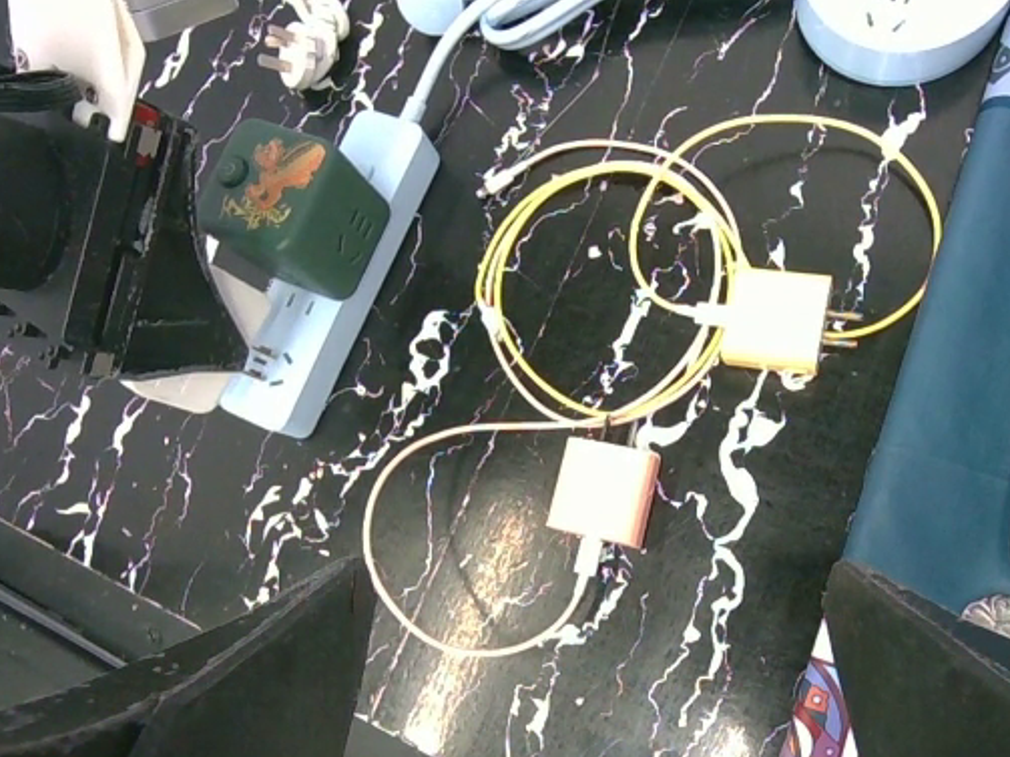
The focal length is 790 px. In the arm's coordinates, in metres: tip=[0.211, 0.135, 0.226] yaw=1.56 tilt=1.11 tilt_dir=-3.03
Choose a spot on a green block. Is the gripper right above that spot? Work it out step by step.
Green block: pixel (288, 203)
Spot straight below the gripper: (712, 619)
Error right in the picture ≈ -0.166 m
Error up in the picture ≈ 0.174 m
Picture right, in the arm's axes = (cos(yaw), sin(yaw)) = (cos(1.56), sin(1.56)) = (0.011, 1.000)
Picture up, in the arm's axes = (-sin(yaw), cos(yaw)) = (-1.000, 0.011)
Move = error right × picture right + error up × picture up = -0.166 × (0.011, 1.000) + 0.174 × (-1.000, 0.011) = (-0.176, -0.164) m
New position = tip + move = (0.211, 0.135) + (-0.176, -0.164) = (0.035, -0.029) m
Distance to move = √((-0.176)² + (-0.164)²) = 0.241 m
Lined up (within 0.02 m)? 0.241 ≥ 0.02, so no
